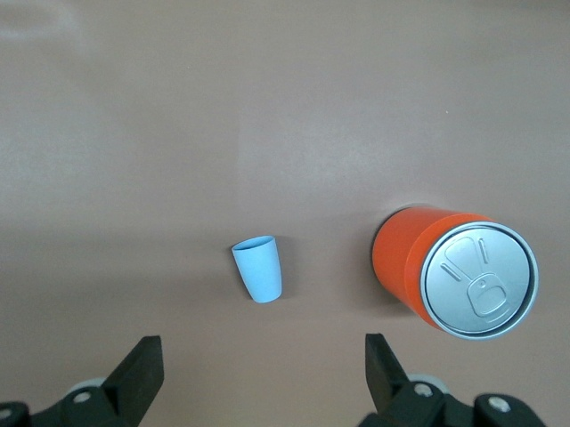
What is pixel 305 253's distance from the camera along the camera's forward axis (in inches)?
26.01

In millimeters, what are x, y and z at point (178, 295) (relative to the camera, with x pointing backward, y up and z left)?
(-660, -155, 209)

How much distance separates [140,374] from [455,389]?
751 millimetres

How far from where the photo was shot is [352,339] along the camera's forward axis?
2.223ft

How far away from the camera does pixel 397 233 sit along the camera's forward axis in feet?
1.874

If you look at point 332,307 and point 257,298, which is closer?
point 257,298

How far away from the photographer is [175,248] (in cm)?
65.2

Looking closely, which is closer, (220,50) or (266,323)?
(220,50)

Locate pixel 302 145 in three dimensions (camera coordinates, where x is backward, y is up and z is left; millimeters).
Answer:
(-642, 129, -28)

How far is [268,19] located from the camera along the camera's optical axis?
620 millimetres

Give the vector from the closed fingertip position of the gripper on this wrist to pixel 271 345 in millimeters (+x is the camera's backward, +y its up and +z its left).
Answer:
(-510, -197, 21)

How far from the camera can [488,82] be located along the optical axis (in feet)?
2.102

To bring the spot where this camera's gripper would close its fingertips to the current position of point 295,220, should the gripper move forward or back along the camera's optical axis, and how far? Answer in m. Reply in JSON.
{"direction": "forward", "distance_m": 0.491}

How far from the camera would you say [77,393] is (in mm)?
124

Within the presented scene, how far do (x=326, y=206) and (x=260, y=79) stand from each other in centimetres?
26.4

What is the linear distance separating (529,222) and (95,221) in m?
0.832

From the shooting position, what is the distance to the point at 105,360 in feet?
2.185

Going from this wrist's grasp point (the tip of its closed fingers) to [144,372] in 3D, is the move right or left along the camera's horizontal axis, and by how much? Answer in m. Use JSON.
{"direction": "left", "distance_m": 0.044}

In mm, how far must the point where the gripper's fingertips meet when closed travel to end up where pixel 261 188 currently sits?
497

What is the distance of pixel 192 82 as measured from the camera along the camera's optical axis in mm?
625

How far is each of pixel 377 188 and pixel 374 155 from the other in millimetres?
62

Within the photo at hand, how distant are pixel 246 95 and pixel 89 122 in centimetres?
29.1

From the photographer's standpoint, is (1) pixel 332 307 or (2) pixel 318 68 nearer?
(2) pixel 318 68

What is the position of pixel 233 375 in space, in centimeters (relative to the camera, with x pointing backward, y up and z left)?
(-67.7, -31.8, 10.6)

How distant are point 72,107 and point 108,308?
14.99 inches
